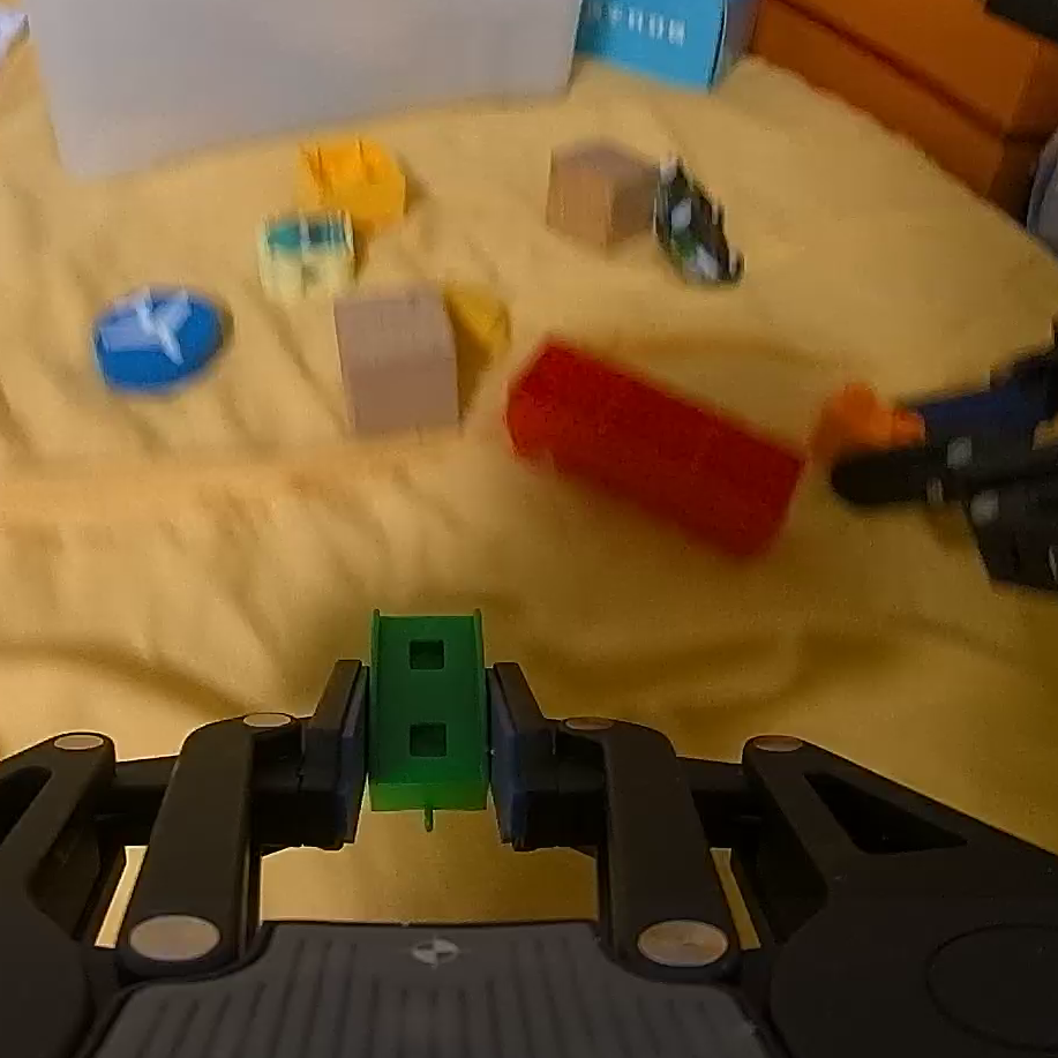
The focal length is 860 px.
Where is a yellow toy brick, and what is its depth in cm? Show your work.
Pixel: (353, 178)
Edges: (300, 188), (405, 188)
Apparent size = 405 - 300 = 105 px
True size ≈ 3.6 cm
Distance = focal length · true size / apparent size = 860 · 3.6 / 105 = 29.5 cm
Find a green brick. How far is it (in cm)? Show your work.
Pixel: (429, 729)
Edges: (428, 616), (428, 823)
Apparent size = 823 - 616 = 207 px
True size ≈ 3.5 cm
Distance = focal length · true size / apparent size = 860 · 3.5 / 207 = 14.5 cm
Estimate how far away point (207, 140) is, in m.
0.331
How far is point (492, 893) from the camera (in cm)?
14.8
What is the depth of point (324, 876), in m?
0.150
